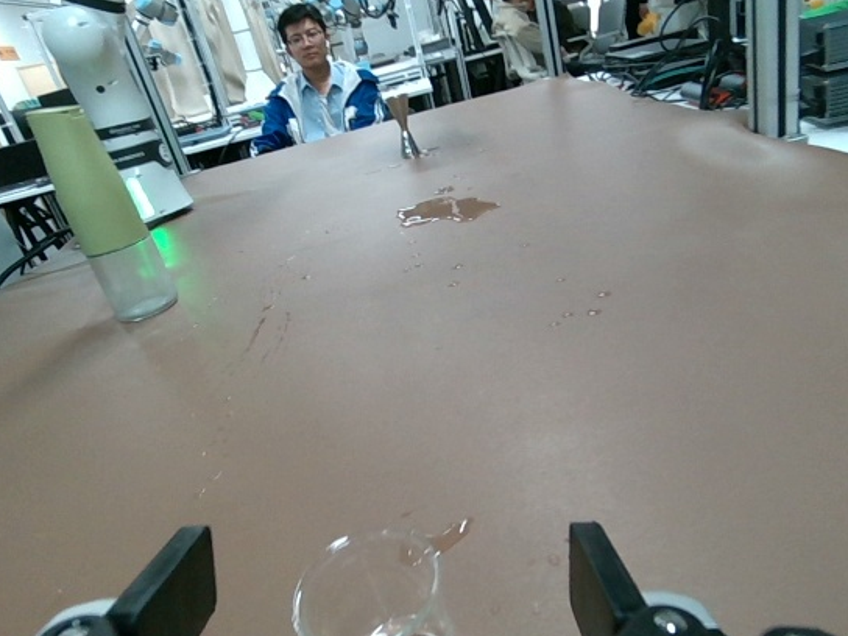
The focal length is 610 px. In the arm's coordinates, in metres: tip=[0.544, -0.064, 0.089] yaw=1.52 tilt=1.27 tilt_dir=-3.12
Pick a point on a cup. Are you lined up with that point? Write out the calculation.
Cup: at (376, 621)
Going straight down, the gripper lands: below the picture
Gap right in the picture ≈ -0.036 m
Gap up in the picture ≈ 0.052 m
Picture right, in the arm's axes = (cos(yaw), sin(yaw)) = (cos(1.52), sin(1.52)) = (0.051, 0.999)
Picture up, in the arm's axes = (-sin(yaw), cos(yaw)) = (-0.999, 0.051)
Move = gap right * picture right + gap up * picture up = -0.036 * (0.051, 0.999) + 0.052 * (-0.999, 0.051) = (-0.054, -0.033) m
Goal = tip + move = (0.544, -0.064) + (-0.054, -0.033) = (0.490, -0.097) m
Distance to move = sqrt((-0.054)^2 + (-0.033)^2) = 0.063 m
Lined up (within 0.02 m)? 0.063 >= 0.02, so no
